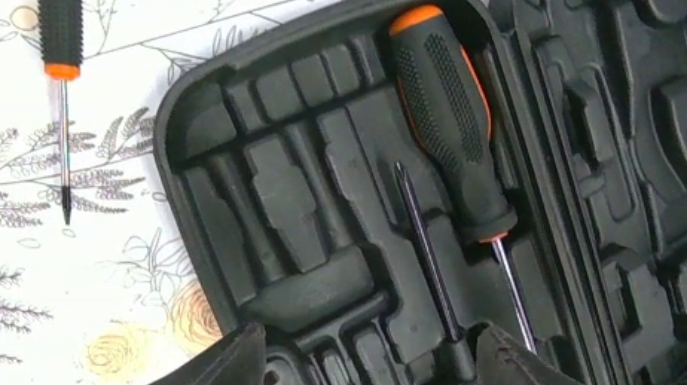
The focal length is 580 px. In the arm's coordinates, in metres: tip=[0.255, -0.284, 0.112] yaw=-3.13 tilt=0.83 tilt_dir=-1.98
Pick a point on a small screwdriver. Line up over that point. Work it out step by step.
Small screwdriver: pixel (460, 354)
Going straight down, the gripper lands at: (285, 288)
Error right in the image ~ 0.075 m
Error up in the image ~ -0.032 m
Image right, in the arm's axes = (cos(yaw), sin(yaw)) = (cos(-3.13), sin(-3.13)) = (-1.000, -0.012)
Image up, in the arm's axes = (-sin(yaw), cos(yaw)) = (0.012, -1.000)
Move = error right * image right + error up * image up = 0.075 * (-1.000, -0.012) + (-0.032) * (0.012, -1.000) = (-0.075, 0.031) m
Target = tip + move = (0.255, -0.284) + (-0.075, 0.031) = (0.180, -0.253) m
Distance to move = sqrt((-0.075)**2 + 0.031**2) = 0.081 m
Lined up to begin with (within 0.02 m)? 0.081 >= 0.02, so no
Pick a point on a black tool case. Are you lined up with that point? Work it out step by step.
Black tool case: pixel (619, 46)
Going straight down, the gripper lands at: (285, 288)
Error right in the image ~ 0.159 m
Error up in the image ~ 0.105 m
Image right, in the arm's axes = (cos(yaw), sin(yaw)) = (cos(-3.13), sin(-3.13)) = (-1.000, -0.012)
Image up, in the arm's axes = (-sin(yaw), cos(yaw)) = (0.012, -1.000)
Move = error right * image right + error up * image up = 0.159 * (-1.000, -0.012) + 0.105 * (0.012, -1.000) = (-0.158, -0.107) m
Target = tip + move = (0.255, -0.284) + (-0.158, -0.107) = (0.097, -0.391) m
Distance to move = sqrt((-0.158)**2 + (-0.107)**2) = 0.191 m
Lined up (within 0.02 m)? 0.191 >= 0.02, so no
